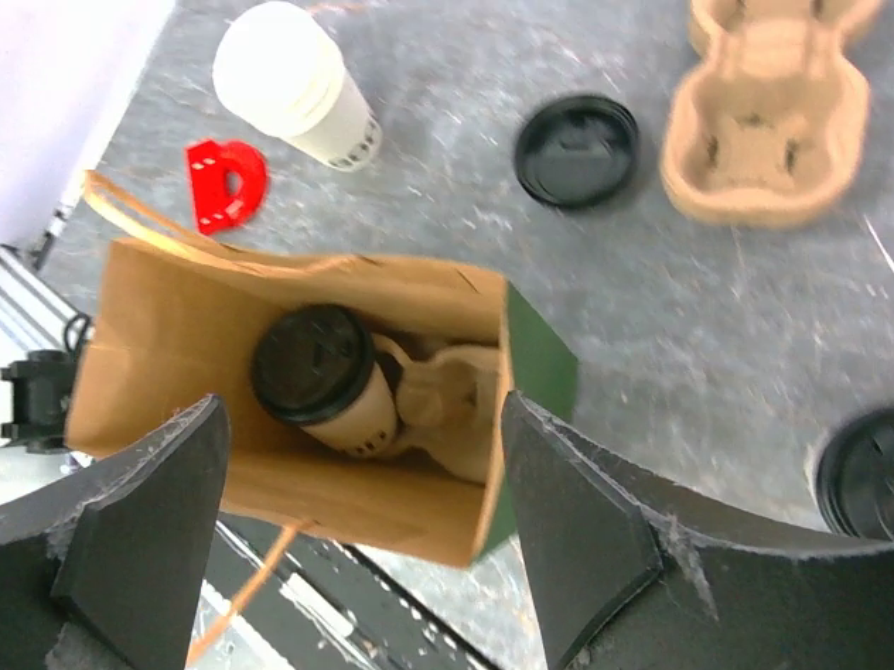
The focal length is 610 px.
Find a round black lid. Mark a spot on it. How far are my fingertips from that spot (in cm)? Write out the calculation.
Where the fingertips would meet: pixel (363, 410), depth ≈ 15.0 cm
Round black lid: pixel (579, 137), depth ≈ 47.7 cm
Ahead = object depth − fingertip depth = 47.7 − 15.0 = 32.7 cm
Right of the fingertips ≈ 16.5 cm
Down from the fingertips ≈ -17.6 cm
Total distance = √(ahead² + right² + down²) = √(32.7² + 16.5² + (-17.6)²) = 40.6 cm
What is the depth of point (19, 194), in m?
0.76
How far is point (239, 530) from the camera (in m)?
0.57
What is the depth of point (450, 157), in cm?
53.9
